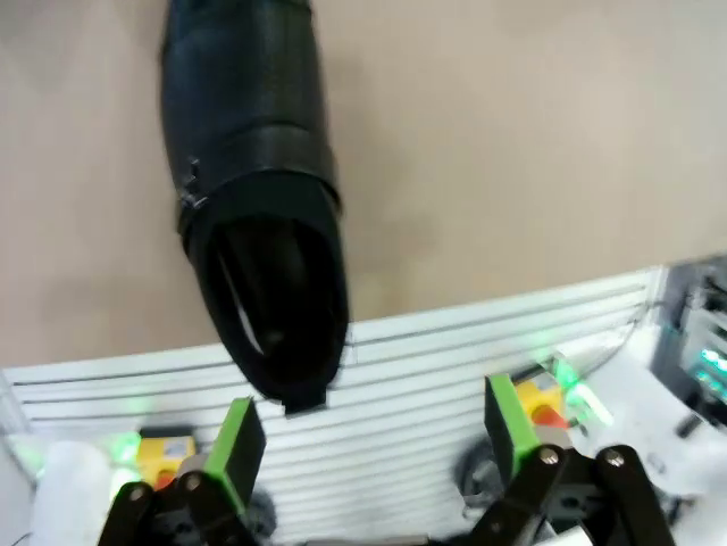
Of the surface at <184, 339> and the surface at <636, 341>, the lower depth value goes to the surface at <184, 339>.
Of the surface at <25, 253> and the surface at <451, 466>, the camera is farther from the surface at <451, 466>.
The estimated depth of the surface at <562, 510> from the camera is 9 cm.
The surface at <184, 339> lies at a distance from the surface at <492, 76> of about 28 cm.
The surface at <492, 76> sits 25 cm from the camera.
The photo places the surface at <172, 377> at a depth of 44 cm.
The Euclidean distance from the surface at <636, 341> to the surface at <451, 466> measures 38 cm.
